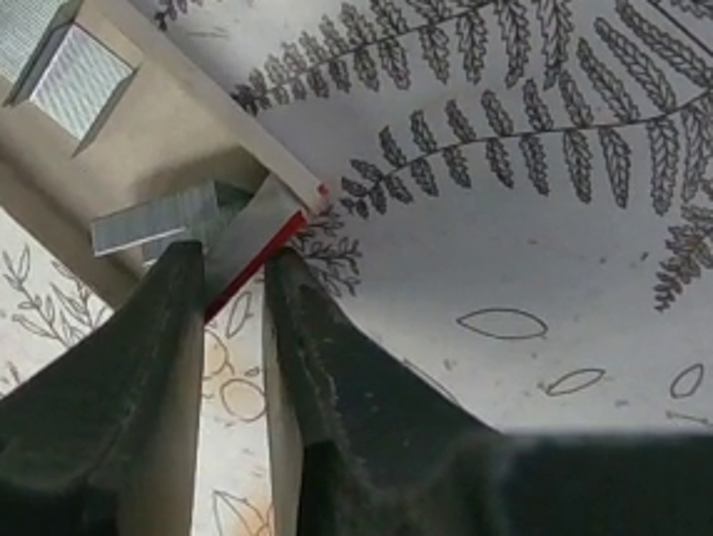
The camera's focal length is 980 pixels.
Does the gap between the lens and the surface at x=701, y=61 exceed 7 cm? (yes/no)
Yes.
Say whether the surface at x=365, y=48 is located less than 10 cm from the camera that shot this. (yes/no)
No.
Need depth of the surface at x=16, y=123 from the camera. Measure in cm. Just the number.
15.0
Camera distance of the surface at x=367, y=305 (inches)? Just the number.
6.0
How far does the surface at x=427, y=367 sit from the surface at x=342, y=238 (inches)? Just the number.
1.0
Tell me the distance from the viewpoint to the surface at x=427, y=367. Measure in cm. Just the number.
15.5
